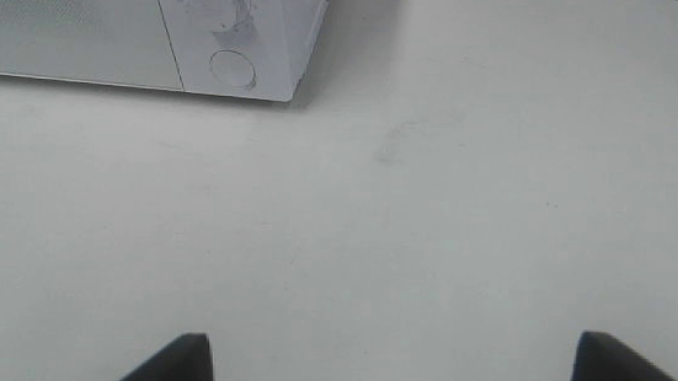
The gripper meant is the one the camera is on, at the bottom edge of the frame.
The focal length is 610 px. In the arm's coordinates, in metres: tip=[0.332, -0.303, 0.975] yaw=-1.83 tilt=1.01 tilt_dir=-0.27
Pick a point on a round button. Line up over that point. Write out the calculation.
Round button: at (233, 69)
Going straight down, the gripper lands: below the image
Offset right in the image ≈ -0.115 m
Offset up in the image ≈ 0.350 m
Image right, in the arm's axes = (cos(yaw), sin(yaw)) = (cos(-1.83), sin(-1.83)) = (-0.256, -0.967)
Image up, in the arm's axes = (-sin(yaw), cos(yaw)) = (0.967, -0.256)
Move = offset right × image right + offset up × image up = -0.115 × (-0.256, -0.967) + 0.350 × (0.967, -0.256) = (0.368, 0.022) m
New position = tip + move = (0.332, -0.303) + (0.368, 0.022) = (0.700, -0.281) m
Distance to move = √(0.368² + 0.022²) = 0.369 m
Lined up to begin with (within 0.02 m)? 0.369 ≥ 0.02, so no
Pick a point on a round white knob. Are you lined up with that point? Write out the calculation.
Round white knob: at (215, 6)
Going straight down, the gripper lands: below the image
Offset right in the image ≈ -0.114 m
Offset up in the image ≈ 0.337 m
Image right, in the arm's axes = (cos(yaw), sin(yaw)) = (cos(-1.83), sin(-1.83)) = (-0.256, -0.967)
Image up, in the arm's axes = (-sin(yaw), cos(yaw)) = (0.967, -0.256)
Move = offset right × image right + offset up × image up = -0.114 × (-0.256, -0.967) + 0.337 × (0.967, -0.256) = (0.355, 0.024) m
New position = tip + move = (0.332, -0.303) + (0.355, 0.024) = (0.687, -0.279) m
Distance to move = √(0.355² + 0.024²) = 0.356 m
Lined up (within 0.02 m)? 0.356 ≥ 0.02, so no
